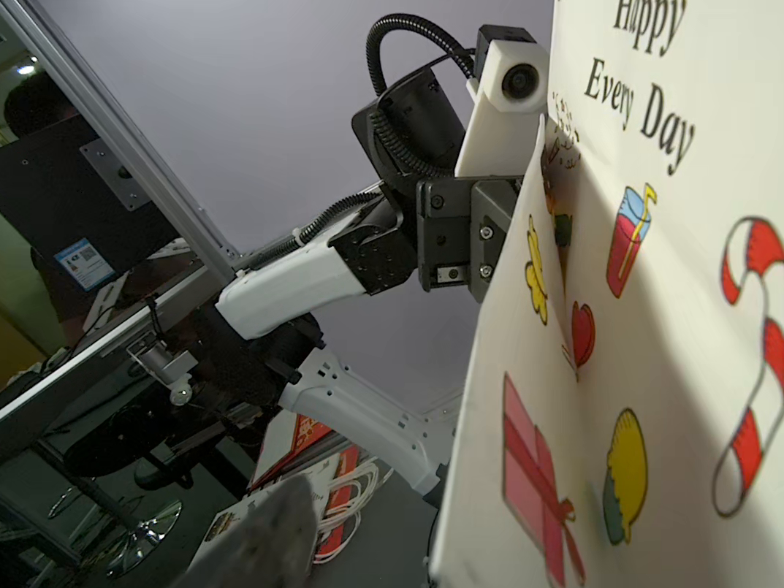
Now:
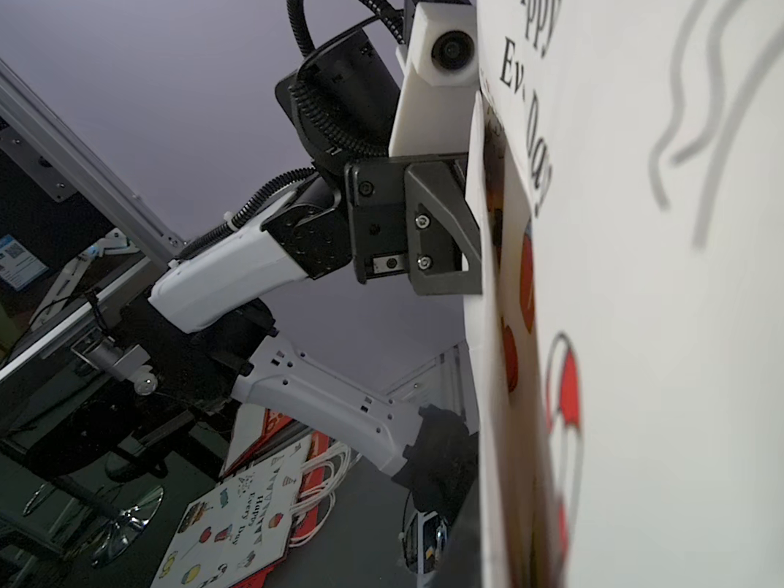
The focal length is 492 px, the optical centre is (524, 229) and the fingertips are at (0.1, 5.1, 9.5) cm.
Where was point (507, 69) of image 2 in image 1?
[593, 84]
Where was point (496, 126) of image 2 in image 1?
[566, 141]
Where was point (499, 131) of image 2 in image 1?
[570, 145]
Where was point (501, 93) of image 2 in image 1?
[584, 106]
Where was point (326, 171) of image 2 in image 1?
[394, 192]
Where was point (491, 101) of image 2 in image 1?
[564, 119]
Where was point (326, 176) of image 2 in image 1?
[393, 197]
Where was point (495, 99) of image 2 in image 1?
[573, 114]
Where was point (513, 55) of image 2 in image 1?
[601, 72]
